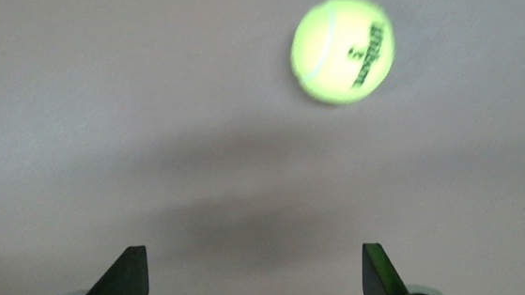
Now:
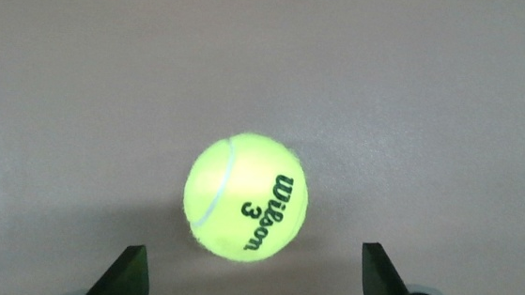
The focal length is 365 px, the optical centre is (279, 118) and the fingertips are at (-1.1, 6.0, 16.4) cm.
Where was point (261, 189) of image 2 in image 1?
[359, 37]
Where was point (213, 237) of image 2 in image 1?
[324, 84]
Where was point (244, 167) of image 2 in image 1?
[343, 23]
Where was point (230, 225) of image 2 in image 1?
[338, 70]
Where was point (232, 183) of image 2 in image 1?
[336, 35]
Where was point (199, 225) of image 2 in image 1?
[312, 77]
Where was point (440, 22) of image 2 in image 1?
out of view
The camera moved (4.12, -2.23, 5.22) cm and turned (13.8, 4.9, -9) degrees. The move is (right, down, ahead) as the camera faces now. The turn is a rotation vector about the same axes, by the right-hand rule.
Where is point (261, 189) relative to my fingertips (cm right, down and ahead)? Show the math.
Same point in image 1: (359, 37)
Lens distortion: small
With the camera's turn undone = (359, 37) rotated by (-13.8, -4.9, 9) degrees = (330, 137)
Disparity in x = 330 − 261 = 69 px
Pixels from centre = 330 − 279 = 51 px
Depth = (focal length × move right − pixels from centre × move ahead) ÷ disparity = (365 × 4.12 − 51 × 5.22) ÷ 69 = (1503.8 − 266.22) ÷ 69 = 1237.58 ÷ 69 = 17.9 cm
Right of the camera = (x − centre x) × depth ÷ focal length = (261 − 279) × 17.9 ÷ 365 = -0.9 cm
Down from the camera = (y − centre y) × depth ÷ focal length = (189 − 118) × 17.9 ÷ 365 = 3.5 cm
From the fingertips = (right, down, depth) − fingertips = (-0.9, 3.5, 17.9) − (-1.1, 6.0, 16.4) = (0.2, -2.5, 1.5) cm
Would the fingertips close on that exact spot? no
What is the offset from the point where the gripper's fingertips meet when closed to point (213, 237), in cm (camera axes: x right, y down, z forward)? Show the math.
Same point in image 1: (324, 84)
Lens distortion: small
With the camera's turn undone = (324, 84) rotated by (-13.8, -4.9, 9) degrees = (291, 177)
Disparity in x = 291 − 213 = 78 px
Pixels from centre = 291 − 279 = 12 px
Depth = (focal length × move right − pixels from centre × move ahead) ÷ disparity = (365 × 4.12 − 12 × 5.22) ÷ 78 = (1503.8 − 62.64) ÷ 78 = 1441.16 ÷ 78 = 18.5 cm
Right of the camera = (x − centre x) × depth ÷ focal length = (213 − 279) × 18.5 ÷ 365 = -3.3 cm
Down from the camera = (y − centre y) × depth ÷ focal length = (237 − 118) × 18.5 ÷ 365 = 6.0 cm
From the fingertips = (right, down, depth) − fingertips = (-3.3, 6.0, 18.5) − (-1.1, 6.0, 16.4) = (-2.2, 0.0, 2.1) cm
Would the fingertips close on that exact spot? no
